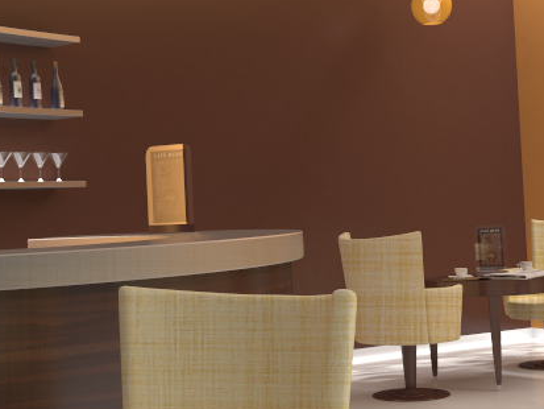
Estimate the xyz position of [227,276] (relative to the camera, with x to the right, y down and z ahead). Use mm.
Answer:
(-148, 236, 3845)

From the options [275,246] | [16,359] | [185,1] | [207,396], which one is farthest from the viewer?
[185,1]

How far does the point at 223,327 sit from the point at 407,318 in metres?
4.16

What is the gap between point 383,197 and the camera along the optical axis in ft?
29.8

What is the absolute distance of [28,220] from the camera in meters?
6.93

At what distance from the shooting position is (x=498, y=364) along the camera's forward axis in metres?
7.28

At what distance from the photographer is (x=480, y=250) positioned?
7.74m

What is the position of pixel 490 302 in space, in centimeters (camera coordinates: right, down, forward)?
(135, 60, 728)

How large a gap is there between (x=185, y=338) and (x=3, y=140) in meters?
4.17

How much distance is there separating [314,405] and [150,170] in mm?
3039

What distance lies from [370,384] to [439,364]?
970 mm

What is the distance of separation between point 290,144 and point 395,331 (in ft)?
6.87

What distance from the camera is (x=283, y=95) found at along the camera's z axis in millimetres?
8556

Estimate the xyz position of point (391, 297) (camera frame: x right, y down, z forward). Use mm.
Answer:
(706, 547, 6939)

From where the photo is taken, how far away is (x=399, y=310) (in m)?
6.94

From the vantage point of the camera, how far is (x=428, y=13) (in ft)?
28.1

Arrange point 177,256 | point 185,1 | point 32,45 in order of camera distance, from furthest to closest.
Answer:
point 185,1 > point 32,45 > point 177,256

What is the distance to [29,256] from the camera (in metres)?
3.30

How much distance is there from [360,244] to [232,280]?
10.5ft

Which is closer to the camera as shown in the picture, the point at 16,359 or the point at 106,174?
the point at 16,359

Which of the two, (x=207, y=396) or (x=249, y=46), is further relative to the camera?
(x=249, y=46)

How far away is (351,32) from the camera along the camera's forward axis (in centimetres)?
895
